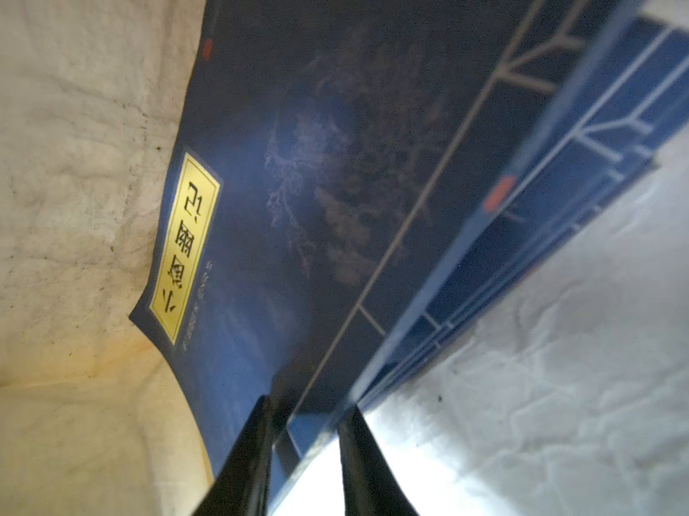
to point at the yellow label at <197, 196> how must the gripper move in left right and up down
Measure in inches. left: 2.0 inches and up: 2.0 inches
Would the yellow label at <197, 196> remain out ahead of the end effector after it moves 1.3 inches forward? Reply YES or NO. YES
